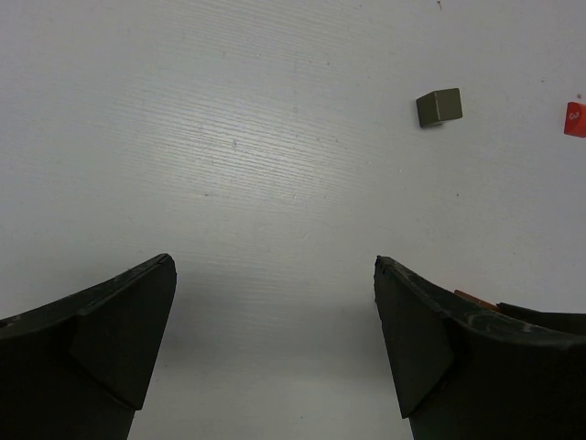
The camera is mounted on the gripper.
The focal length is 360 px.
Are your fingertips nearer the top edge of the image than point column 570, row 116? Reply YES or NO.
NO.
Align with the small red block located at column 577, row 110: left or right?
Right for the small red block located at column 577, row 110.
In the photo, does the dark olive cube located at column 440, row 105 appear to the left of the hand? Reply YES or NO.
NO.
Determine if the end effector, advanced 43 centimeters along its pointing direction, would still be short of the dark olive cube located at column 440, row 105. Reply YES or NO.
NO.
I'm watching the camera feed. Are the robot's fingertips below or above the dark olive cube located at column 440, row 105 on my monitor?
The robot's fingertips appear below the dark olive cube located at column 440, row 105 in the picture.
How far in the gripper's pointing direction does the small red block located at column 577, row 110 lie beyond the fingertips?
Approximately 27.2 centimeters.
